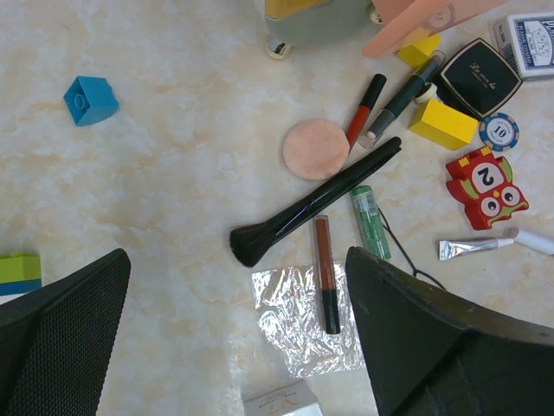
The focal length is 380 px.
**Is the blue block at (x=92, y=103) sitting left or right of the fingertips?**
left

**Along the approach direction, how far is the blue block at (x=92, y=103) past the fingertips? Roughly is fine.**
About 19 centimetres along the axis.

